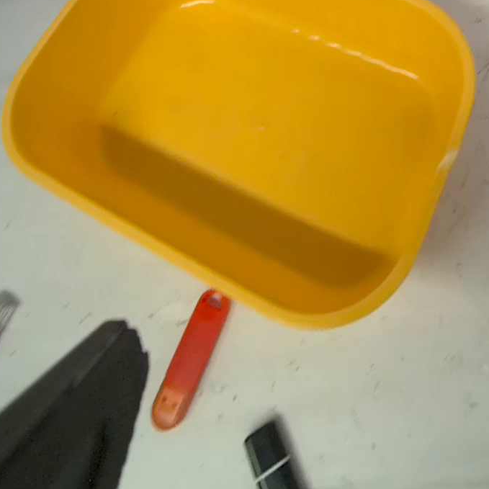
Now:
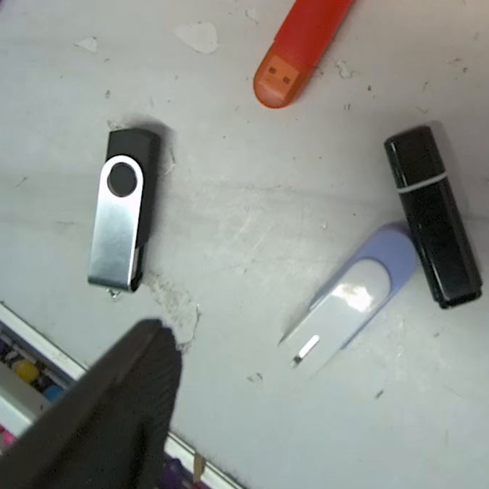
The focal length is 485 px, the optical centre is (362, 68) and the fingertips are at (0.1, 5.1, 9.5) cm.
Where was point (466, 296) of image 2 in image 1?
out of view
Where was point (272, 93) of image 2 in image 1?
[165, 417]
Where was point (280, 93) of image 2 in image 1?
[171, 416]
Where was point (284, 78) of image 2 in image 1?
[173, 403]
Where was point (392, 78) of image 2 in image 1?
[249, 385]
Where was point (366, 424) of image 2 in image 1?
out of view
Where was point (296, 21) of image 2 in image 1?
[180, 356]
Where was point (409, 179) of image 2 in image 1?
[262, 469]
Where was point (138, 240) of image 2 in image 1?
out of view
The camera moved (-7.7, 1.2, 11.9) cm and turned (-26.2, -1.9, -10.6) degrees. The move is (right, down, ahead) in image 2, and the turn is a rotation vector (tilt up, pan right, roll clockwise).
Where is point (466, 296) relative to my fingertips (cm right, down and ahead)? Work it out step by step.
Match in image 1: out of view, so can't triangulate
Depth: about 16.4 cm
Right of the camera: about 3.5 cm
Down from the camera: about 7.2 cm
From the fingertips = (right, down, depth) - fingertips = (3.5, 7.2, 16.4) - (0.1, 5.1, 9.5) = (3.4, 2.1, 6.9) cm
Between the fingers? no
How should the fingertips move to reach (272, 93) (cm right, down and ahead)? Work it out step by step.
Match in image 1: (165, 417)
Lens distortion: small
Corrected for the turn = (165, 417) rotated by (26.2, 1.9, 10.6) degrees = (182, 117)
Disparity in x = 182 - 272 = -90 px
Pixels from centre = 182 - 362 = -180 px
Depth = (focal length * move right - pixels from centre * move ahead) / disparity = (485 * (-7.7) - (-180) * 11.9) / (-90) = (-3734.5 - (-2142)) / (-90) = -1592.5 / (-90) = 17.7 cm
Right of the camera = (x - centre x) * depth / focal length = (272 - 362) * 17.7 / 485 = -3.3 cm
Down from the camera = (y - centre y) * depth / focal length = (93 - 68) * 17.7 / 485 = 0.9 cm
From the fingertips = (right, down, depth) - fingertips = (-3.3, 0.9, 17.7) - (0.1, 5.1, 9.5) = (-3.4, -4.2, 8.2) cm
Between the fingers? no
